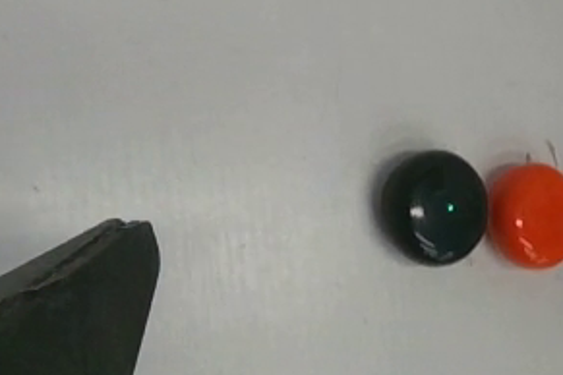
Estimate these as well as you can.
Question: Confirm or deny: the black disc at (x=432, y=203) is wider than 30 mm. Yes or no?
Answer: Yes.

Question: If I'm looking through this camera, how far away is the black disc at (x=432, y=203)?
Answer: 0.305 m.

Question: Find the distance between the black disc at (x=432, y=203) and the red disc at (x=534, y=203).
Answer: 0.059 m.

